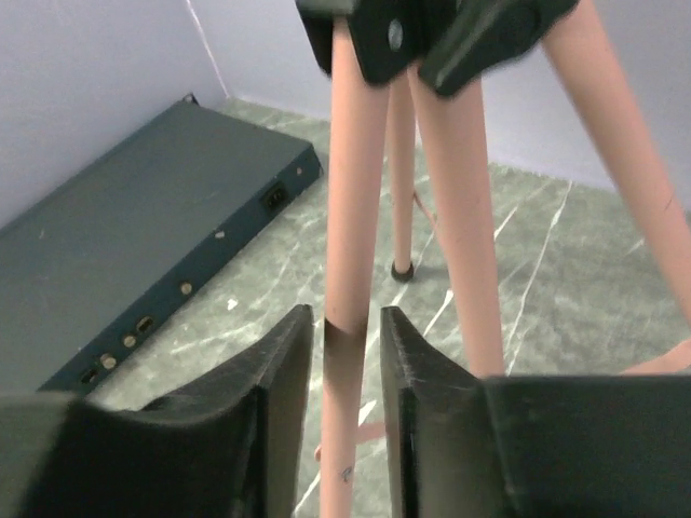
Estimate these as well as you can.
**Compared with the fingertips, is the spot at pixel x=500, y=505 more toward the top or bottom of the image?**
Bottom.

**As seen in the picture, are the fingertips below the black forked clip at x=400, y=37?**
Yes.

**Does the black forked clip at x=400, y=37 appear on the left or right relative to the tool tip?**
Right.

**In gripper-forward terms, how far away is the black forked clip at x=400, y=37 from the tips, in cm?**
1.7 cm.

